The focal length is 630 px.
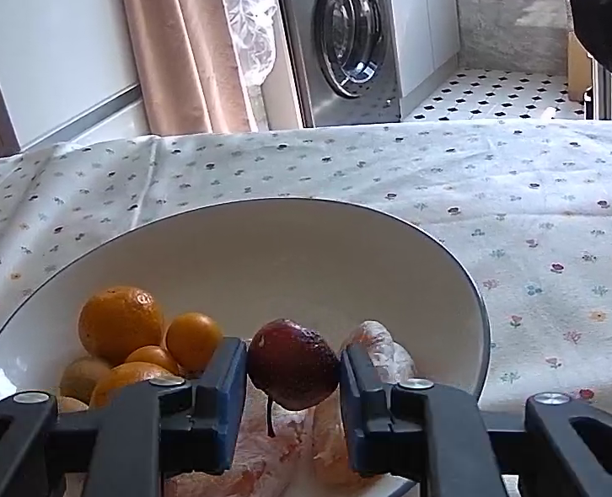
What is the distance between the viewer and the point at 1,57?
96.0 centimetres

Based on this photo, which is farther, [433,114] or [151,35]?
[433,114]

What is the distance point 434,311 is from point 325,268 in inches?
2.61

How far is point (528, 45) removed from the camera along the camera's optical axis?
254.2cm

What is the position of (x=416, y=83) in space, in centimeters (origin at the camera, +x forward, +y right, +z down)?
(232.5, 42.3, -62.7)

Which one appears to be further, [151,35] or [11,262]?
[151,35]

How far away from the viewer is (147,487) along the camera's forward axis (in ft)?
0.22

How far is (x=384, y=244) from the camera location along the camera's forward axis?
0.931ft

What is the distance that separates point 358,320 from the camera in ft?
0.90

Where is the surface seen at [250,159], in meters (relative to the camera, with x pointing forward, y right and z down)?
(0.466, -0.041, -0.066)

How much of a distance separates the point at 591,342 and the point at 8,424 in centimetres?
23.5

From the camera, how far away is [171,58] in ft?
4.07

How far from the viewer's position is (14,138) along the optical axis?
1.03 metres

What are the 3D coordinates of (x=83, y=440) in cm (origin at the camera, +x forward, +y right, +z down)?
(8.7, -3.3, 2.9)

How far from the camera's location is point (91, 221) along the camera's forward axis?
41.7cm

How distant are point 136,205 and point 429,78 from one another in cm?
220.6

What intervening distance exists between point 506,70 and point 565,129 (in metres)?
2.40

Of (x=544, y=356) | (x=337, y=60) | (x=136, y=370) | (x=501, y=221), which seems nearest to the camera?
(x=136, y=370)

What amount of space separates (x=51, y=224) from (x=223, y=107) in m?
0.99

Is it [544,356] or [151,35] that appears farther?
[151,35]

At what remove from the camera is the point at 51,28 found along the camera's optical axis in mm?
1038

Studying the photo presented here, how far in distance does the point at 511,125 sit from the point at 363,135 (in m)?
0.11

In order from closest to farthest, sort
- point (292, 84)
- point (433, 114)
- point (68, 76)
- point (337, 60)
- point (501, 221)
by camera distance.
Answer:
point (501, 221) → point (68, 76) → point (292, 84) → point (337, 60) → point (433, 114)
